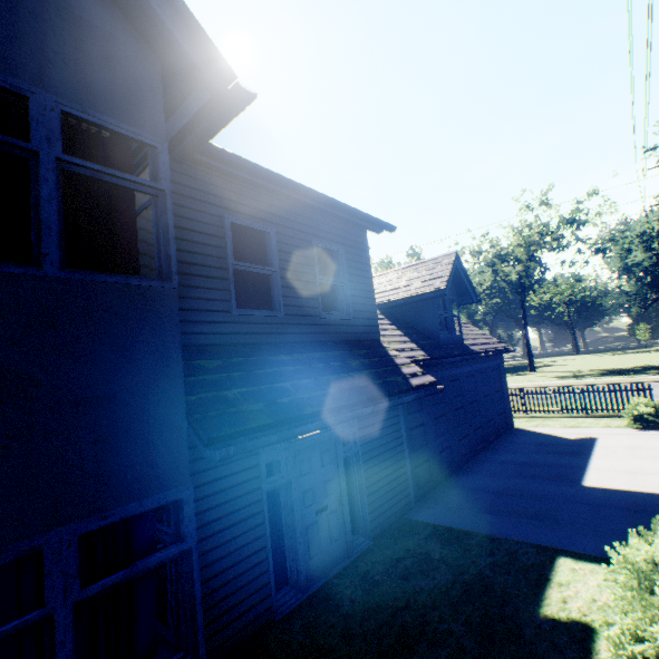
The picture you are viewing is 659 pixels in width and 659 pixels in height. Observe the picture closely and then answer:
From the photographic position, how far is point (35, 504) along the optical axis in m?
2.55

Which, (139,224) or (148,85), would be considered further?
(139,224)

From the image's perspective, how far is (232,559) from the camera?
483 centimetres

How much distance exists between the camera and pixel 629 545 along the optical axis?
5015mm

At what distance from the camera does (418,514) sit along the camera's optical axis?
26.4 ft

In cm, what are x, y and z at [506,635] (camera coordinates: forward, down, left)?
(439, 377, -219)

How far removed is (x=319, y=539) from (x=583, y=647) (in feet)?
12.1

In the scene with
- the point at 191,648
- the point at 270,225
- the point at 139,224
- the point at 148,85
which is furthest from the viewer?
the point at 270,225

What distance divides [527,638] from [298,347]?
4.93 metres

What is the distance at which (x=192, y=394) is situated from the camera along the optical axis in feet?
13.1

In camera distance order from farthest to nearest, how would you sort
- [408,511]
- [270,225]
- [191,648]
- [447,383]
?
1. [447,383]
2. [408,511]
3. [270,225]
4. [191,648]

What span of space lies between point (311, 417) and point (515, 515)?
5645 mm

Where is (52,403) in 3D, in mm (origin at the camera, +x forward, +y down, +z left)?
(2722, 561, 2106)

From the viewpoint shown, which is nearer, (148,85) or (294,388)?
(148,85)

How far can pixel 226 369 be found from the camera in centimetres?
472

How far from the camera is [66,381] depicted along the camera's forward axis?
9.21 feet

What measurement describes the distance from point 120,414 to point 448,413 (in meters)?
9.71

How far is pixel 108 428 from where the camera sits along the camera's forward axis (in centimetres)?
297

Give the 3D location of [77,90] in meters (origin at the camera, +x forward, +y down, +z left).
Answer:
(3.21, -2.14, 2.26)

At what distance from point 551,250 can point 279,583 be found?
166 ft

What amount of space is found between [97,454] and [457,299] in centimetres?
1294

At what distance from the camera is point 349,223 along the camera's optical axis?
325 inches

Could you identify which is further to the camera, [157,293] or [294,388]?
[294,388]
